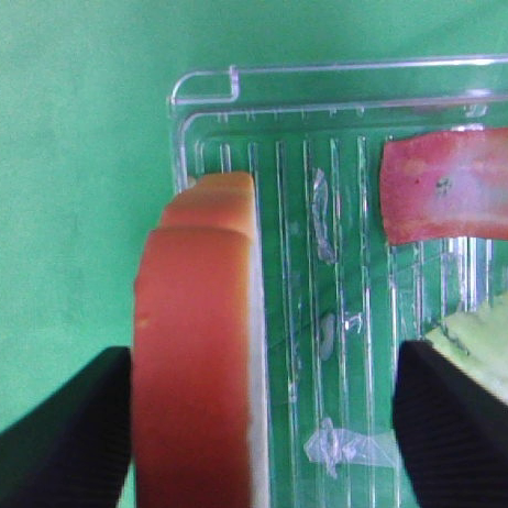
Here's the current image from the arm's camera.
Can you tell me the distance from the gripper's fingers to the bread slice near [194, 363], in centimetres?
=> ~3.5 cm.
